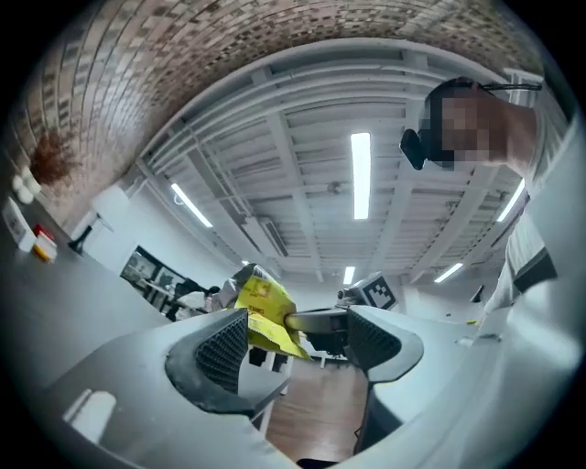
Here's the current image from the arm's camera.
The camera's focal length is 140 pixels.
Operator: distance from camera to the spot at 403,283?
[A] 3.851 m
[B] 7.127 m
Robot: A
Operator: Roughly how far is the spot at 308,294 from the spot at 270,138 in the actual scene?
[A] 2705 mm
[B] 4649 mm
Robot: B
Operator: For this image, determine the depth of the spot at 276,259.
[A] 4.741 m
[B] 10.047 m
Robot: A
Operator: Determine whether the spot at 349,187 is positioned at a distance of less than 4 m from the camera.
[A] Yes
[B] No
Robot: A
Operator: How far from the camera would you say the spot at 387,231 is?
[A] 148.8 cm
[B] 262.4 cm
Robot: B
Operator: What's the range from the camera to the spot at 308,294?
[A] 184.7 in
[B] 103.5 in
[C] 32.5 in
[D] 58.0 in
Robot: A
